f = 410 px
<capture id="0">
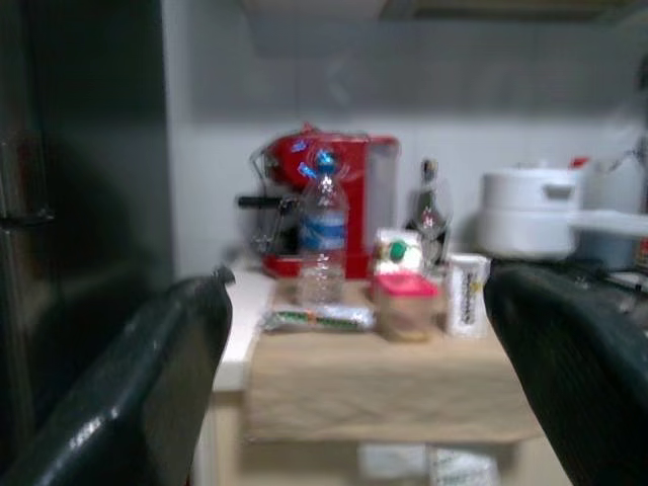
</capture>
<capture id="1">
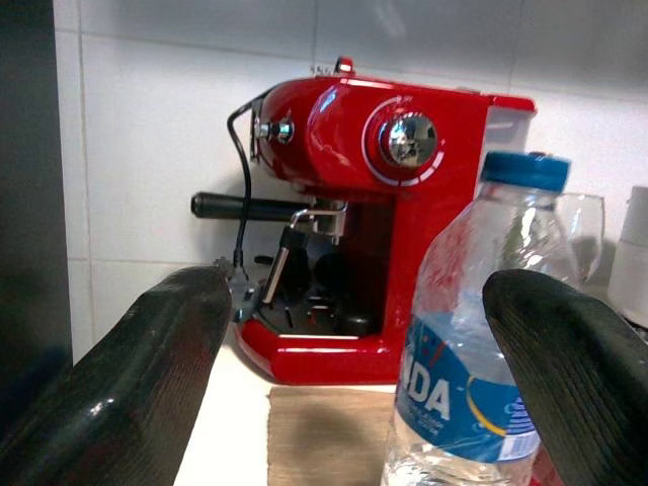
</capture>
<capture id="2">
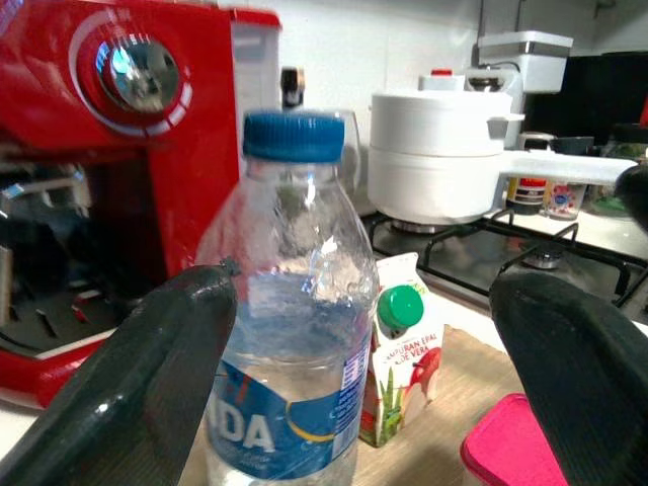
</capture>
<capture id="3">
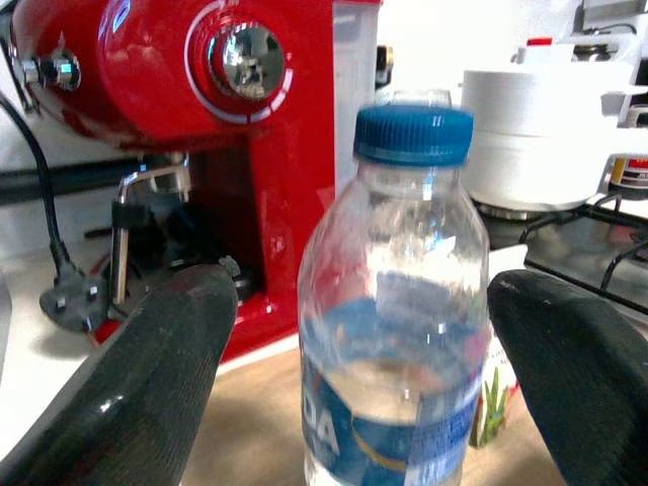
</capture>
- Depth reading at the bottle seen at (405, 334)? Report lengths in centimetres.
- about 12 centimeters
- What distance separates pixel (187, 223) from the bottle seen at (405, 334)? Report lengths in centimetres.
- about 36 centimeters
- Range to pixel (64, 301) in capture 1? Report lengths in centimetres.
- about 50 centimeters
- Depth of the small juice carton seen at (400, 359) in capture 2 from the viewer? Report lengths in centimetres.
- about 27 centimeters
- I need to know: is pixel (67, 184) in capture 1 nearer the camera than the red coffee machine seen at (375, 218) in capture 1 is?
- no
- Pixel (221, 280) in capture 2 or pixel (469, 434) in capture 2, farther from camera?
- pixel (469, 434) in capture 2
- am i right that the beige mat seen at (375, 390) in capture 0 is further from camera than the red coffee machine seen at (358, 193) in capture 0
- no
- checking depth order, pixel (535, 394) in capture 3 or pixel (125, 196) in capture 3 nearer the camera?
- pixel (535, 394) in capture 3
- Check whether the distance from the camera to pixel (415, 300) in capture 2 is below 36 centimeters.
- yes
